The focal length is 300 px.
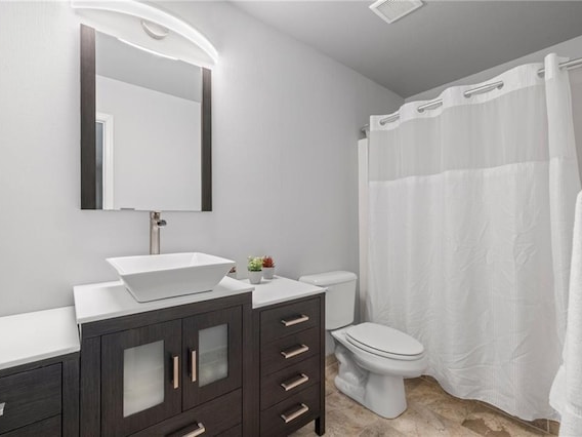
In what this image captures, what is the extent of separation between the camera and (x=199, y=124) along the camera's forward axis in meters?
1.65

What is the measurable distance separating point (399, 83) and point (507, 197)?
160cm

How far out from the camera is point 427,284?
84.9 inches

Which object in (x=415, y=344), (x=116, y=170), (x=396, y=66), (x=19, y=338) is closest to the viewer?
(x=19, y=338)

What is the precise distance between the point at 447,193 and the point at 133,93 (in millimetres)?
1940

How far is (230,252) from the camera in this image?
70.0 inches

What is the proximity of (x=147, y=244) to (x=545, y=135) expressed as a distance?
2190 mm

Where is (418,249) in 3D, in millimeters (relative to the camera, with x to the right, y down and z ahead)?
(925, 228, 2199)

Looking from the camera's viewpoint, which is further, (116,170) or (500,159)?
(500,159)

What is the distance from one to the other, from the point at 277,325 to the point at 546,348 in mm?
1494

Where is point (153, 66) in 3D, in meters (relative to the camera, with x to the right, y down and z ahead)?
(-0.72, -0.79, 1.51)

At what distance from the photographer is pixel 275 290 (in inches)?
60.8

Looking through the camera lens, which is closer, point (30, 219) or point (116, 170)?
point (30, 219)

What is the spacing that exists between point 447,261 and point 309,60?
174cm

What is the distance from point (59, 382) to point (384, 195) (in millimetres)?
2211

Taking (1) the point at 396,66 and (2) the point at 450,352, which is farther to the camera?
(1) the point at 396,66

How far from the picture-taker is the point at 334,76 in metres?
2.44

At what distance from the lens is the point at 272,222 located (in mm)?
2000

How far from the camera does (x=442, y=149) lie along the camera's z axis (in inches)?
79.7

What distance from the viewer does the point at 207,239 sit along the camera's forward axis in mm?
1687

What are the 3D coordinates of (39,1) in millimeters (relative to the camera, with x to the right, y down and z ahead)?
(-1048, -901, 1193)

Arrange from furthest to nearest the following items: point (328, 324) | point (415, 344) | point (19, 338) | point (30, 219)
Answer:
point (328, 324) → point (415, 344) → point (30, 219) → point (19, 338)

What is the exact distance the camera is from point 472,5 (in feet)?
5.99
